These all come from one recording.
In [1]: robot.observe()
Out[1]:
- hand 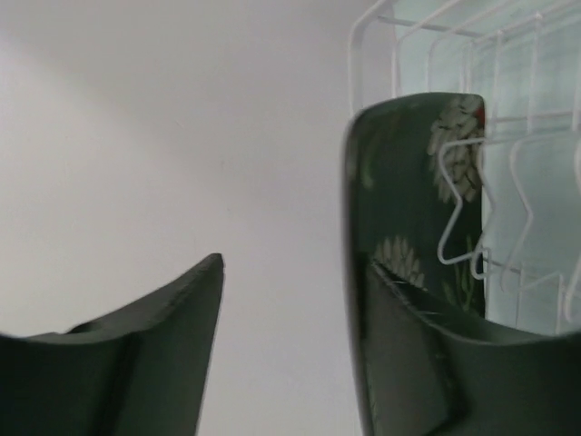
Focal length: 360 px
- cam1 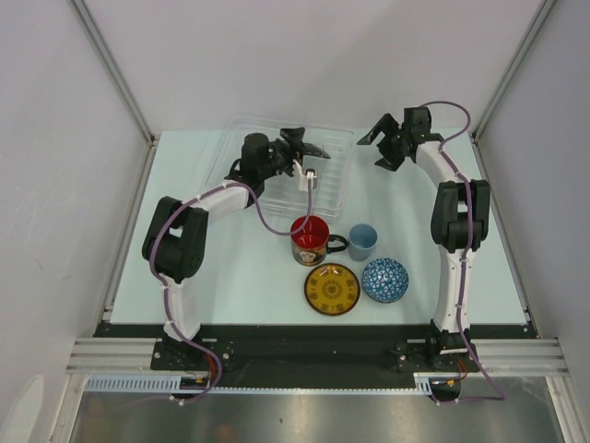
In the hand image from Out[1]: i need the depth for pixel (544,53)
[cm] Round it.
23
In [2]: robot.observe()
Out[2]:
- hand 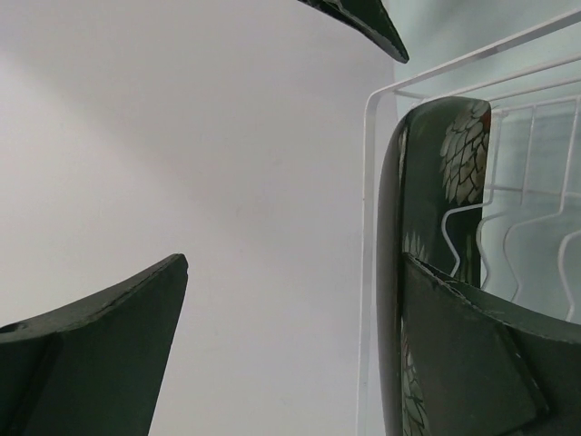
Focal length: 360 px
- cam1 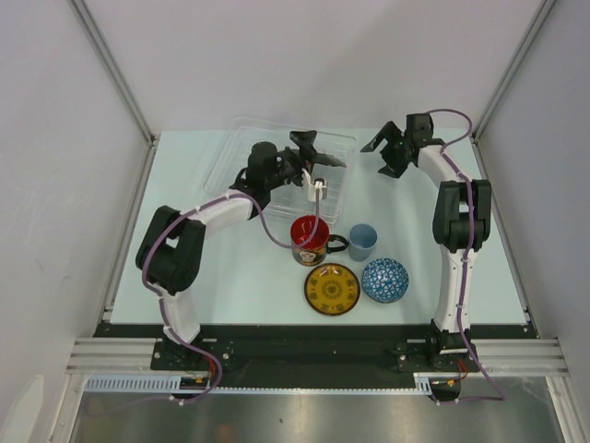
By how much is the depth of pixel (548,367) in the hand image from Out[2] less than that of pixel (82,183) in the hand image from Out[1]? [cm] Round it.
30
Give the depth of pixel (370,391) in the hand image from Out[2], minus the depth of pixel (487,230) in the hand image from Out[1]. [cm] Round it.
14
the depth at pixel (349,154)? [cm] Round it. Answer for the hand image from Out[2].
46
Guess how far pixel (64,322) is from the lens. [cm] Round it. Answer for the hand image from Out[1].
34
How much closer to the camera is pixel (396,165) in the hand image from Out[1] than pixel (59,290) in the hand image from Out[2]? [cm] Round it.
21
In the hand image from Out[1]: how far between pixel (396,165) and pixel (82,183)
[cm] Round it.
33
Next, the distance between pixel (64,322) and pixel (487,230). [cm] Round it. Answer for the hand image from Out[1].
41
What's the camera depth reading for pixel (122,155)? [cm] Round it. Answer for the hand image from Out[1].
37
